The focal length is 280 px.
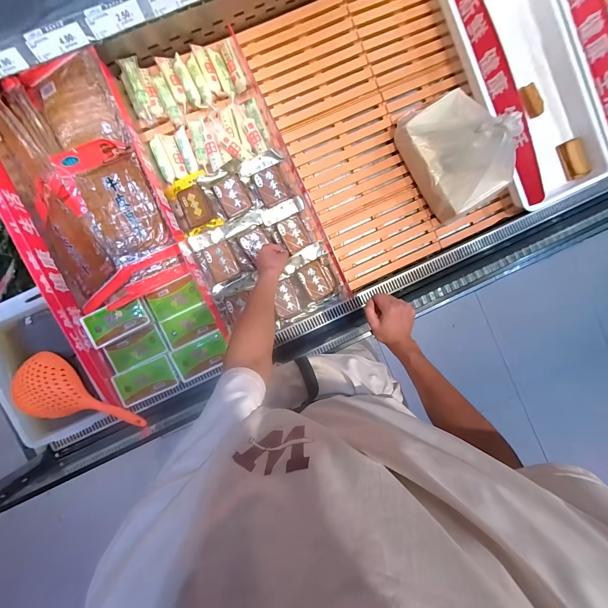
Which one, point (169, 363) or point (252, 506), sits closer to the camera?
point (252, 506)

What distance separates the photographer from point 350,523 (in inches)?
7.27

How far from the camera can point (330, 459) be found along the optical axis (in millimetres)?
239

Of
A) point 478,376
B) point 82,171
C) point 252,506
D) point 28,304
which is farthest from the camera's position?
point 478,376

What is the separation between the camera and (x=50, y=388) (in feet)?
2.181

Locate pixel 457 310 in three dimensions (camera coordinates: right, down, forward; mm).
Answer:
(918, 37, 1655)

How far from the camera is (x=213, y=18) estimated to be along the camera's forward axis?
28.78 inches

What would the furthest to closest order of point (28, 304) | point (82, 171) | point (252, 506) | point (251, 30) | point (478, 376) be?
point (478, 376), point (251, 30), point (28, 304), point (82, 171), point (252, 506)

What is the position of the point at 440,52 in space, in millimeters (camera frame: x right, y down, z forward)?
(415, -761, 821)

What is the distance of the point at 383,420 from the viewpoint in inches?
13.43

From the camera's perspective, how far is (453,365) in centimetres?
182.5

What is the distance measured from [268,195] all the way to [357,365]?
0.508m

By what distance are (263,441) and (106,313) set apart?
24.03 inches

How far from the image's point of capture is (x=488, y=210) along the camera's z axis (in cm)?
87.7

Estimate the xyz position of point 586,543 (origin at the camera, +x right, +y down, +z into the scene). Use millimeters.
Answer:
(205, 174, 205)

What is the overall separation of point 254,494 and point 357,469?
0.083 meters

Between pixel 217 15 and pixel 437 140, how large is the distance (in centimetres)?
68.3

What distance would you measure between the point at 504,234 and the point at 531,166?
0.602ft

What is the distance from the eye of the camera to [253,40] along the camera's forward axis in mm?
787

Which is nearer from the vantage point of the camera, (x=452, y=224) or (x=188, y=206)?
(x=188, y=206)

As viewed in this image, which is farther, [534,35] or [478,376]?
[478,376]

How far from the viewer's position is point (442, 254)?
854 mm

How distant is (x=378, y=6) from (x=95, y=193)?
93.8 cm
